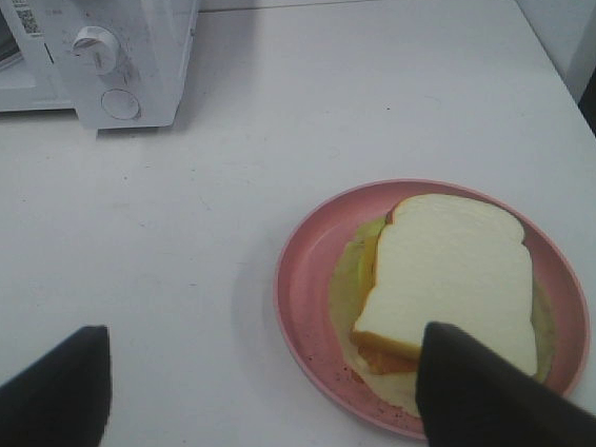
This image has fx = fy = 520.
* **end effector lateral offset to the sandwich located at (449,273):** 127 mm to the right.
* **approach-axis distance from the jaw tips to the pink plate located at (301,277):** 266 mm.
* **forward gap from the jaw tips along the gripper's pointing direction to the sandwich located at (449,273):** 213 mm.
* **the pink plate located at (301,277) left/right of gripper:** Right.
